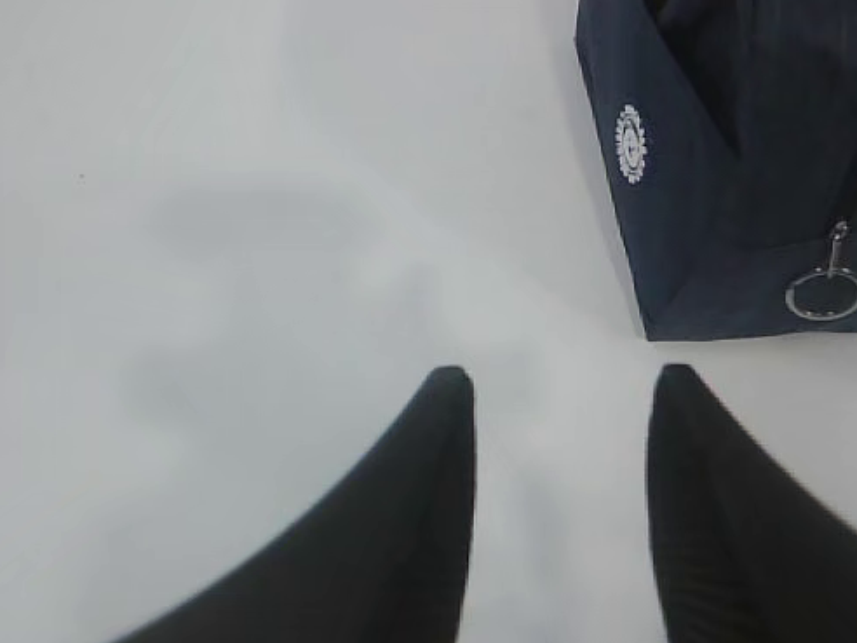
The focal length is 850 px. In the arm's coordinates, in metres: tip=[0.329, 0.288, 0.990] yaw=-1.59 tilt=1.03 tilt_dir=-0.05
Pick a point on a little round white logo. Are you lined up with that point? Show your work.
Little round white logo: pixel (633, 142)
Where the gripper would land, going straight down: below the image
Offset right in the image ≈ 0.040 m
Offset up in the image ≈ 0.192 m
Image right, in the arm's axes = (cos(yaw), sin(yaw)) = (cos(-1.59), sin(-1.59)) = (-0.019, -1.000)
Image up, in the arm's axes = (-sin(yaw), cos(yaw)) = (1.000, -0.019)
Move = offset right × image right + offset up × image up = 0.040 × (-0.019, -1.000) + 0.192 × (1.000, -0.019) = (0.191, -0.044) m
Target = tip + move = (0.329, 0.288) + (0.191, -0.044) = (0.520, 0.244) m
Distance to move = √(0.191² + (-0.044)²) = 0.196 m
Lined up (within 0.02 m)? 0.196 ≥ 0.02, so no
